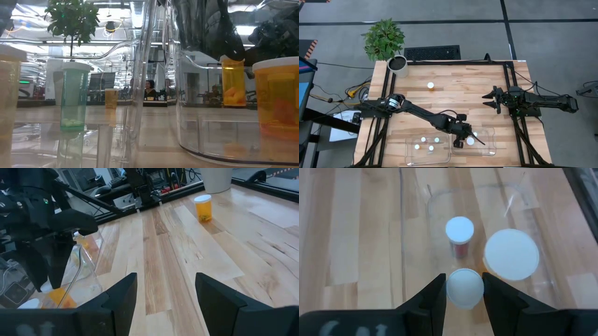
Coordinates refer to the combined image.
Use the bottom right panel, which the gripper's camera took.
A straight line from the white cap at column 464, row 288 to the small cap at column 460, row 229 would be 6.0 cm long.
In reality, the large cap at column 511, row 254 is 4.4 cm wide.
